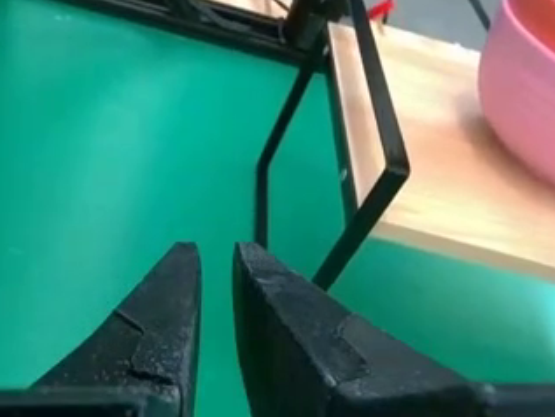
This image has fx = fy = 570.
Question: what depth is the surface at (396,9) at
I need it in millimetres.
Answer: 2989 mm.

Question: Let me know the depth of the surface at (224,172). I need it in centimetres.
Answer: 49.2 cm.

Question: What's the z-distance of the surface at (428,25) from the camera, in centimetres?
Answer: 295.6 cm.

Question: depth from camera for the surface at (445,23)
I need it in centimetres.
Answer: 304.0 cm.

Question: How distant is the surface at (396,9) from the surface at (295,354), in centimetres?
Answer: 314.7 cm.

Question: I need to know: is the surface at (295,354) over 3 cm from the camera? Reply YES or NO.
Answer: YES.

